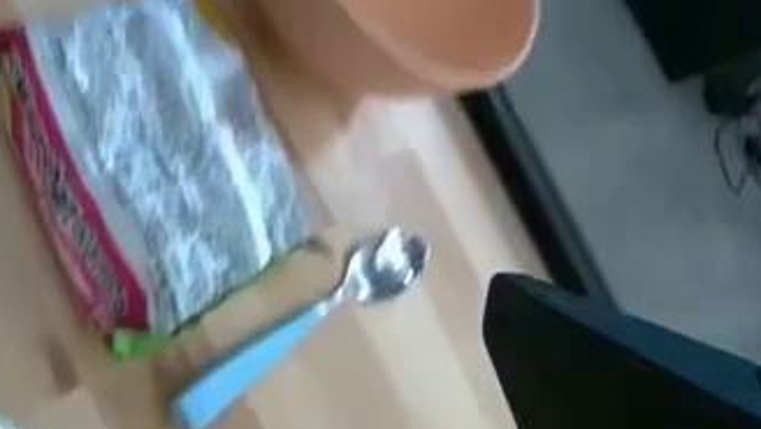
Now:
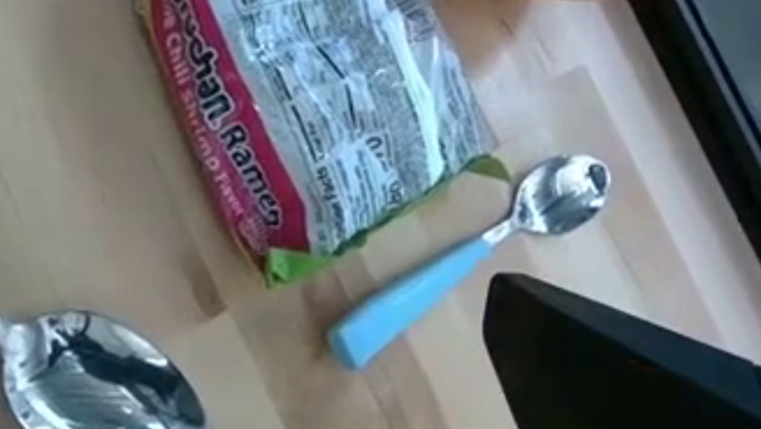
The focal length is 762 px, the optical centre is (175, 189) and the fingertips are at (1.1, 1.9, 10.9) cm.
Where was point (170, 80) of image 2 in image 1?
[29, 185]
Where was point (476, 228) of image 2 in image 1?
[310, 299]
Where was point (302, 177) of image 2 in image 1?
[141, 270]
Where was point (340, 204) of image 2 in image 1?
[174, 292]
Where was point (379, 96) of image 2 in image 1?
[209, 197]
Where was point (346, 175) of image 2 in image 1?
[181, 266]
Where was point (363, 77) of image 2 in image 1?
[194, 181]
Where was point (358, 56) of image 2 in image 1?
[191, 163]
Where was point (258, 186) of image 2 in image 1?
[106, 277]
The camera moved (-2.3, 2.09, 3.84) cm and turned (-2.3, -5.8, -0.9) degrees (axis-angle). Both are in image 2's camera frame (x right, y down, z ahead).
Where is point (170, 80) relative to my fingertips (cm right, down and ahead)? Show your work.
Same point in image 1: (29, 185)
Lens distortion: small
Corrected for the turn = (29, 185) rotated by (2.3, 5.8, 0.9) degrees = (108, 153)
Parallax in y = 153 - 80 = 73 px
Pixels from centre = 153 - 189 = -36 px
Depth = (focal length * move down - pixels from centre * move ahead) / parallax = (762 * 2.09 - (-36) * 3.84) / 73 = (1592.58 - (-138.24)) / 73 = 1730.82 / 73 = 23.7 cm
Right of the camera = (x - centre x) * depth / focal length = (170 - 175) * 23.7 / 762 = -0.2 cm
Down from the camera = (y - centre y) * depth / focal length = (80 - 189) * 23.7 / 762 = -3.4 cm
From the fingertips = (right, down, depth) - fingertips = (-0.2, -3.4, 23.7) - (1.1, 1.9, 10.9) = (-1.3, -5.3, 12.8) cm
If I closed now, would that point be between the fingertips? no
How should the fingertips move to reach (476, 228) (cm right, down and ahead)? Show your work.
Same point in image 1: (310, 299)
Lens distortion: small
Corrected for the turn = (310, 299) rotated by (2.3, 5.8, 0.9) degrees = (389, 273)
Parallax in x = 389 - 476 = -87 px
Pixels from centre = 389 - 175 = 214 px
Depth = (focal length * move right - pixels from centre * move ahead) / parallax = (762 * (-2.3) - 214 * 3.84) / (-87) = (-1752.6 - 821.76) / (-87) = -2574.36 / (-87) = 29.6 cm
Right of the camera = (x - centre x) * depth / focal length = (476 - 175) * 29.6 / 762 = 11.7 cm
Down from the camera = (y - centre y) * depth / focal length = (228 - 189) * 29.6 / 762 = 1.5 cm
From the fingertips = (right, down, depth) - fingertips = (11.7, 1.5, 29.6) - (1.1, 1.9, 10.9) = (10.6, -0.4, 18.7) cm
If I closed now, would that point be between the fingertips? no
